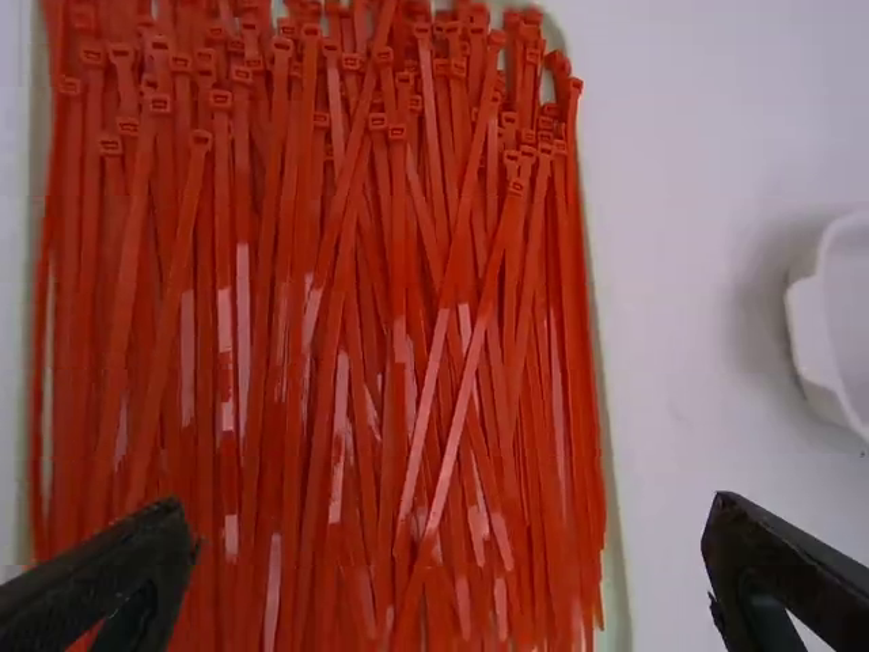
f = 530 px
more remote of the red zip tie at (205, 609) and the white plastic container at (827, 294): the white plastic container
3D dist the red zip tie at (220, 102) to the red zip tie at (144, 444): 0.151m
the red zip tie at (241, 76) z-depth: 0.237m
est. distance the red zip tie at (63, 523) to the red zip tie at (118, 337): 0.076m
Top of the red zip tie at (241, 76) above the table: 0.025m
